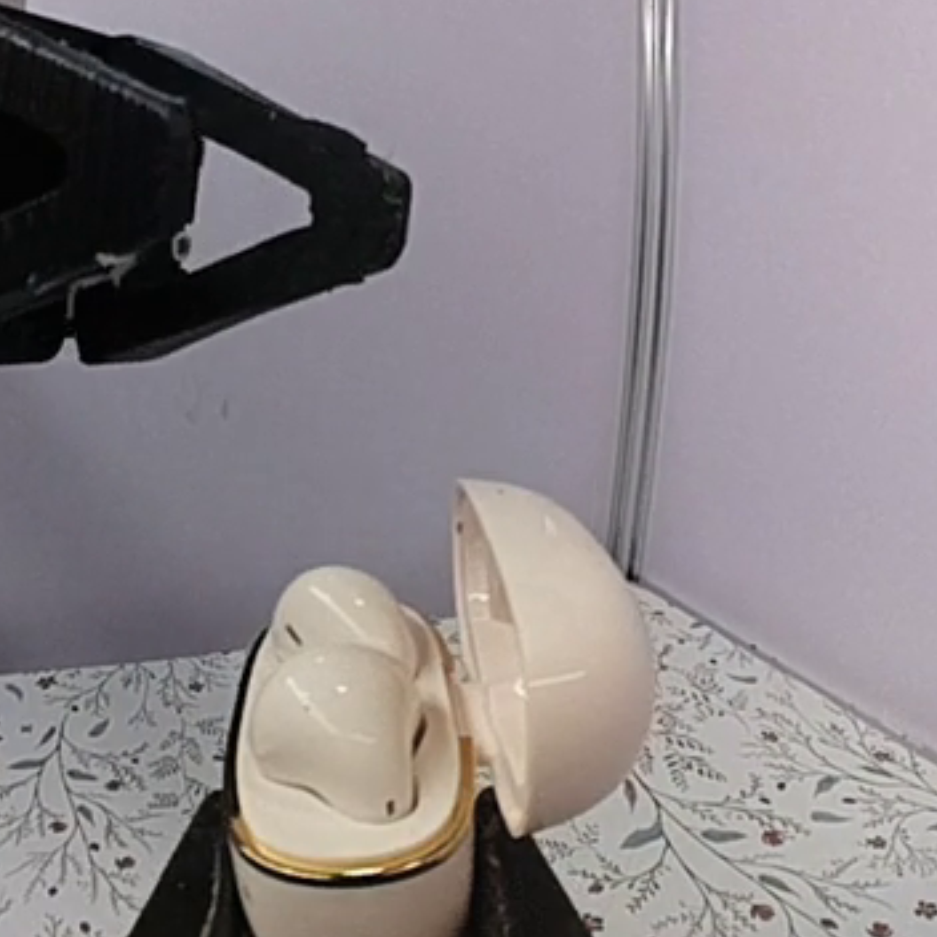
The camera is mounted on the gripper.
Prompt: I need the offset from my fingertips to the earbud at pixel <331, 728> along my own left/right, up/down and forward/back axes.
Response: The displacement from the fingertips to the earbud at pixel <331, 728> in the end-effector frame is 0.2 cm to the left, 3.2 cm up and 1.3 cm back.

